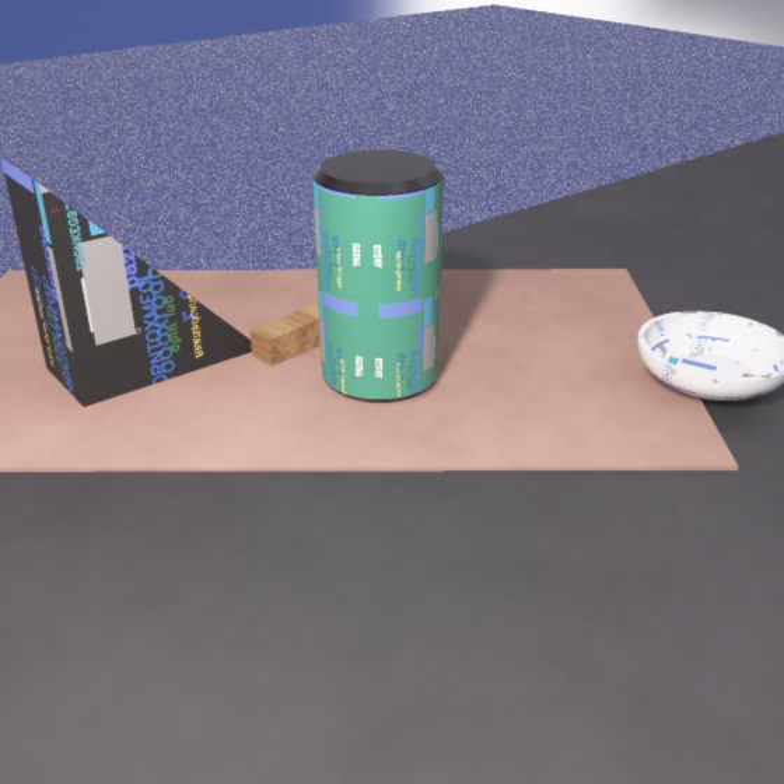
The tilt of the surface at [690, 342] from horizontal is 41°.
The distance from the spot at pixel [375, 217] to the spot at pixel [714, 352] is 227 millimetres.
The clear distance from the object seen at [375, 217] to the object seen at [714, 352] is 111 millimetres.
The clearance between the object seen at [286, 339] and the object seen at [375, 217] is 21 millimetres.
